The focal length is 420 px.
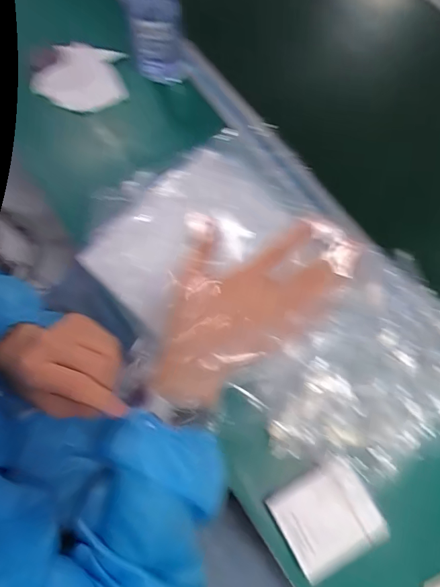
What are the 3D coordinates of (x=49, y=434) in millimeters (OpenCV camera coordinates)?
(-190, 157, 465)

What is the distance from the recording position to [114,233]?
590mm

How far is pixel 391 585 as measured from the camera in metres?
0.455

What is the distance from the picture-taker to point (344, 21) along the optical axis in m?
0.940

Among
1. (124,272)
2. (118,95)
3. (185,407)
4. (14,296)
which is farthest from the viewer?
(118,95)

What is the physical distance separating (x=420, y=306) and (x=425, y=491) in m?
0.214

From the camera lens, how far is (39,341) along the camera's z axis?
32.7 cm

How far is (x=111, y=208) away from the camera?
1.988 ft

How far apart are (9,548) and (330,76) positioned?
1222mm

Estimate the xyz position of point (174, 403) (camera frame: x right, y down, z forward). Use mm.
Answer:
(-37, 90, 340)

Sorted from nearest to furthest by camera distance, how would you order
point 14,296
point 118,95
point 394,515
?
1. point 14,296
2. point 394,515
3. point 118,95

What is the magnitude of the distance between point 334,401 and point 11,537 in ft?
1.051

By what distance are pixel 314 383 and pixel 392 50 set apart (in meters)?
0.770

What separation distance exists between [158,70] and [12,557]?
0.654 metres

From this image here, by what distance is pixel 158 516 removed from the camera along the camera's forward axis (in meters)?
0.357

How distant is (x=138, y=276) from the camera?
22.50 inches

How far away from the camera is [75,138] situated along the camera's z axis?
662mm

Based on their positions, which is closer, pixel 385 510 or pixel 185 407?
pixel 185 407

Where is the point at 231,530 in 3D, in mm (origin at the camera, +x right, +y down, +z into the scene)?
(15, 313, 550)

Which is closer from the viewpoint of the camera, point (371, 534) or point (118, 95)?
point (371, 534)

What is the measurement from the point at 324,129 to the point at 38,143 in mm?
897

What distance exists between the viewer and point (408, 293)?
491 millimetres

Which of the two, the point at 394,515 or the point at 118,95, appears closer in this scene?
the point at 394,515
